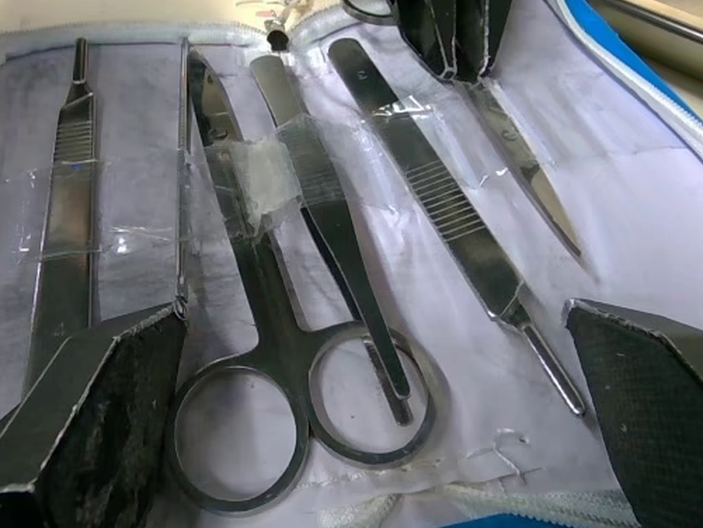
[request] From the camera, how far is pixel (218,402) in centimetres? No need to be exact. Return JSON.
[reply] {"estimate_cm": 9}
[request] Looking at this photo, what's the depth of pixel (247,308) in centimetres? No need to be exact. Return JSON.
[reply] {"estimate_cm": 10}
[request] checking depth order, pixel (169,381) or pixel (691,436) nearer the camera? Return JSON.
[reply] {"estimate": "pixel (691,436)"}
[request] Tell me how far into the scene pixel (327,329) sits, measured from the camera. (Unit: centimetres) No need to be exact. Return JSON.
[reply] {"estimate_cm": 10}
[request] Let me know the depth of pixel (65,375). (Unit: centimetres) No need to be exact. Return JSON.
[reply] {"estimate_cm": 7}
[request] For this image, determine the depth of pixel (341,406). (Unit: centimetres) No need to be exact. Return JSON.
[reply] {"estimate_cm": 9}
